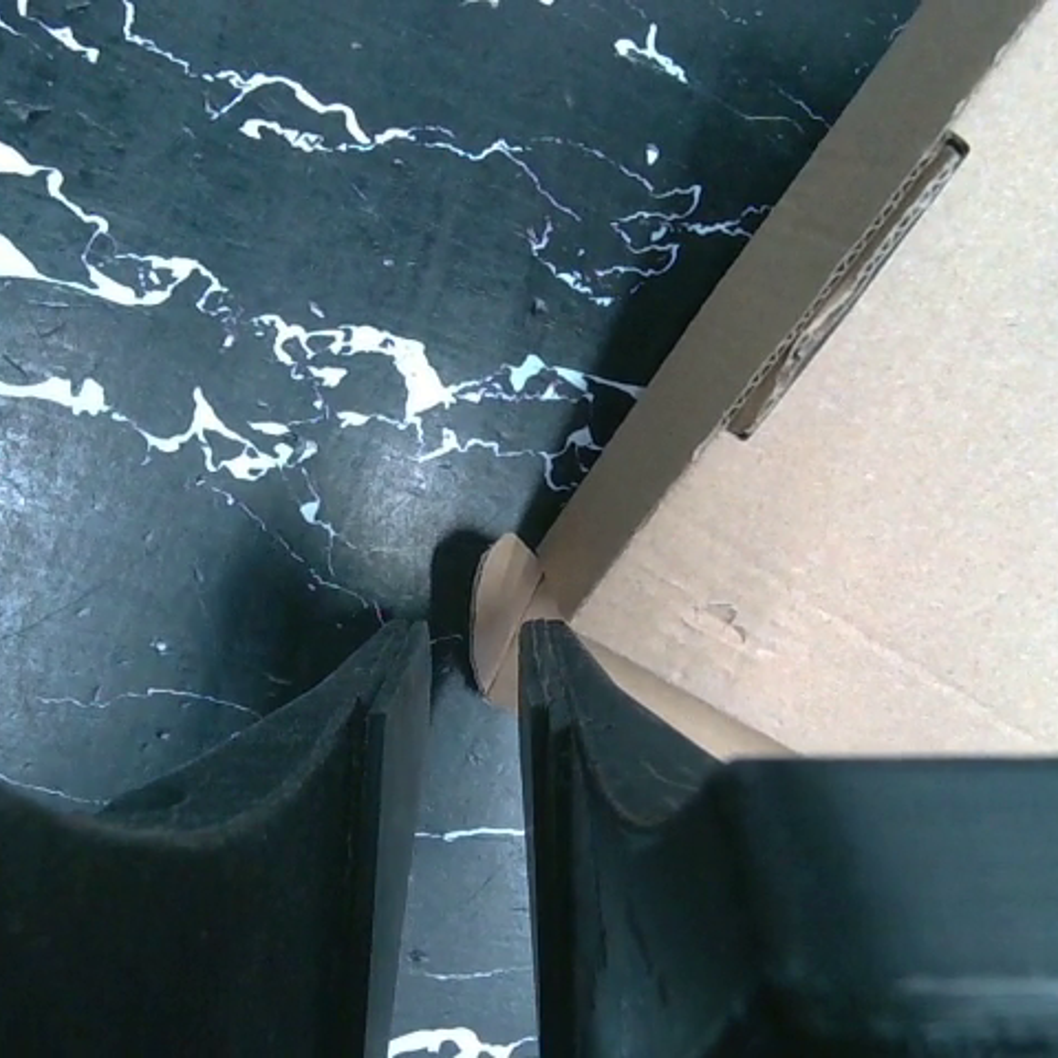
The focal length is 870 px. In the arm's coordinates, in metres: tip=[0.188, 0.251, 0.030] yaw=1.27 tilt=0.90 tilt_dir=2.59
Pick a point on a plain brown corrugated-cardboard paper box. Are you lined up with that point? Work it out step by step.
Plain brown corrugated-cardboard paper box: pixel (937, 545)
Spot straight below the gripper: (444, 624)
Gap right in the image ≈ 0.071 m
Gap up in the image ≈ 0.016 m
Image right, in the arm's axes = (cos(yaw), sin(yaw)) = (cos(1.27), sin(1.27)) = (0.296, 0.955)
Image up, in the arm's axes = (-sin(yaw), cos(yaw)) = (-0.955, 0.296)
Move = gap right × image right + gap up × image up = 0.071 × (0.296, 0.955) + 0.016 × (-0.955, 0.296) = (0.006, 0.073) m
New position = tip + move = (0.188, 0.251) + (0.006, 0.073) = (0.194, 0.324) m
Distance to move = √(0.006² + 0.073²) = 0.073 m
Lined up (within 0.02 m)? 0.073 ≥ 0.02, so no
